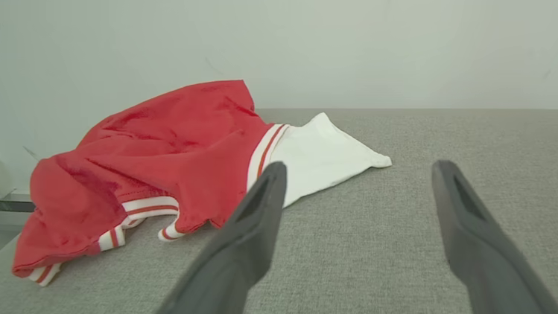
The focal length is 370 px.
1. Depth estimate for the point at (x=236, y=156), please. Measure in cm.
35.7 centimetres
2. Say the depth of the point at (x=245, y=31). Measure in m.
0.646 metres
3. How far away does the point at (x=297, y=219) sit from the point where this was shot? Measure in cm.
28.6 centimetres
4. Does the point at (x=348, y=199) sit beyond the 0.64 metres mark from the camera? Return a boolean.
false
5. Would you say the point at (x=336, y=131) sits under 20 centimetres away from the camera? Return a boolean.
false
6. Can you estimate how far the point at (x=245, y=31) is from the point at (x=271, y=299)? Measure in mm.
517 millimetres
